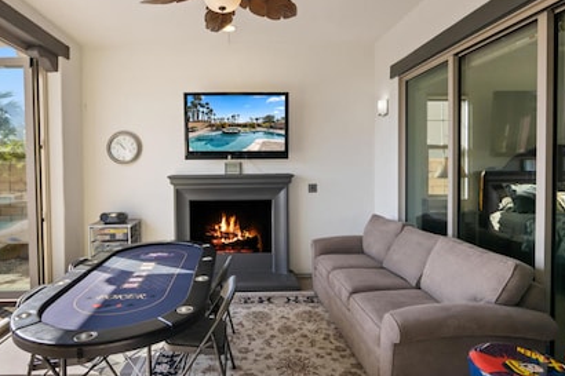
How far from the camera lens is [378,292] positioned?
2.63 m

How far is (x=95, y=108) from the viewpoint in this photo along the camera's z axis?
3941mm

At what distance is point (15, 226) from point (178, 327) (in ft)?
9.76

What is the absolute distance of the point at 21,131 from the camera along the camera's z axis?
331 cm

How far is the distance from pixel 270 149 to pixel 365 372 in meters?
2.54

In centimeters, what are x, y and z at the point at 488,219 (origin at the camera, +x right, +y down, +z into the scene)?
(150, 23, 283)

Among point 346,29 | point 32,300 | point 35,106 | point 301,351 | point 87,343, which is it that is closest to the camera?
point 87,343

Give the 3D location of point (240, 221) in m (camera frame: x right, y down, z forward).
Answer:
(-0.55, 0.41, 4.38)

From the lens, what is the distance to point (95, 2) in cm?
288

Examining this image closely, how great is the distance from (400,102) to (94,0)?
3203mm

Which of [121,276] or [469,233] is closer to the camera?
[121,276]

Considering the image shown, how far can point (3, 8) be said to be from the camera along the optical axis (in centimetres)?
254

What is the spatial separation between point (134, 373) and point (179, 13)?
3040 mm

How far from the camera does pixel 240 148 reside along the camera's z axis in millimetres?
4169

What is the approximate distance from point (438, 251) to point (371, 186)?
74.0 inches

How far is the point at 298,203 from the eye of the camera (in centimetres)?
437

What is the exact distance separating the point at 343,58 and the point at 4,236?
4299 mm

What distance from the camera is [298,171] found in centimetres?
435

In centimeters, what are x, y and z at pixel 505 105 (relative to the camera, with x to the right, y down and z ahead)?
(151, -58, 261)

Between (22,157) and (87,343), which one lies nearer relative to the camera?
(87,343)

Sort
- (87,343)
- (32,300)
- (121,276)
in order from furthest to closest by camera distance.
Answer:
(121,276)
(32,300)
(87,343)

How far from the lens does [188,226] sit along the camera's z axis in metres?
4.12

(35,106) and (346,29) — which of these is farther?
(346,29)
